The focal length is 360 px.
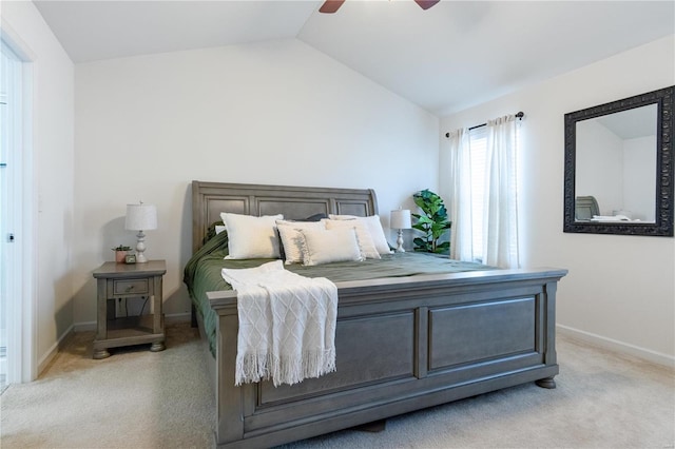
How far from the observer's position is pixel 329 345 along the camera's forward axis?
174 cm

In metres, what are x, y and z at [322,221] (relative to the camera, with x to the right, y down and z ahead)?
(-0.15, -0.03, 3.57)

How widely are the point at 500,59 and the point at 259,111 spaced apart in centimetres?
260

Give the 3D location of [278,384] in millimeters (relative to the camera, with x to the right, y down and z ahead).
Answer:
(-269, 733, 1655)

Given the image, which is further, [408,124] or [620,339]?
[408,124]

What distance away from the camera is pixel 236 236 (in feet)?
10.6

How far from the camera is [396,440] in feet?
6.03

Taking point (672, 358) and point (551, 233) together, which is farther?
point (551, 233)

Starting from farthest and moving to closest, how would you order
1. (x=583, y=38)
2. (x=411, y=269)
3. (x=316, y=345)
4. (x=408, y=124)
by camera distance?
(x=408, y=124) → (x=583, y=38) → (x=411, y=269) → (x=316, y=345)

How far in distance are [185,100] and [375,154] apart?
92.9 inches

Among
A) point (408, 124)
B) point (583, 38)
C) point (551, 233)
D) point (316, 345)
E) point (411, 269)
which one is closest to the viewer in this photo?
point (316, 345)

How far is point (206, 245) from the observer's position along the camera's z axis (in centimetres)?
349

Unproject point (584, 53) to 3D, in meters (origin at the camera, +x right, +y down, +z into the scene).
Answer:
(2.18, -1.51, 3.18)

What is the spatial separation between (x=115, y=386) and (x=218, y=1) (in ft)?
9.88

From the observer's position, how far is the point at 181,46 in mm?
3699

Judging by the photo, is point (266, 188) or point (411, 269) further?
point (266, 188)

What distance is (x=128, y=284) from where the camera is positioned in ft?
9.70

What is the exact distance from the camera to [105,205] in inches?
140

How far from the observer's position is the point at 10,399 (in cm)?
217

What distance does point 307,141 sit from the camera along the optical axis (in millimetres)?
4383

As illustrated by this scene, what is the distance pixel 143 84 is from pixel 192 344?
2614 mm

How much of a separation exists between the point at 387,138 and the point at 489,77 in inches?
56.2

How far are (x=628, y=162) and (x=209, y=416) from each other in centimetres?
370
